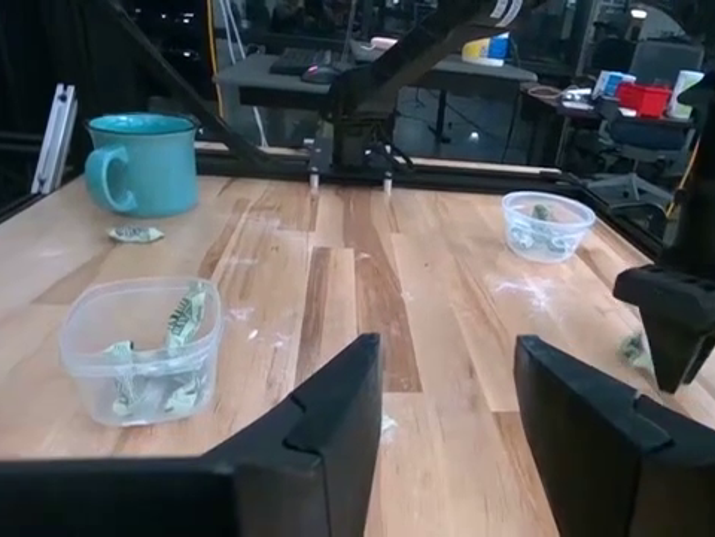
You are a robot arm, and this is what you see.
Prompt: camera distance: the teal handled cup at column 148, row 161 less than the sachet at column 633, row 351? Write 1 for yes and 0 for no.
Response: 0

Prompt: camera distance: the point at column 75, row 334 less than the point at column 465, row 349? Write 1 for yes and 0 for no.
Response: 1

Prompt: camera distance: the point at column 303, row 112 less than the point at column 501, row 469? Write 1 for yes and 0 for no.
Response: 0

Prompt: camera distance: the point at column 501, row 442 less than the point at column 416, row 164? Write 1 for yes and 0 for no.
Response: 1

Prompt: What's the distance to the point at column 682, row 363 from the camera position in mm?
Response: Approximately 312 mm

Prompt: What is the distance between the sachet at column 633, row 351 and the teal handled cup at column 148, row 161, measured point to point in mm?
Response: Approximately 516 mm

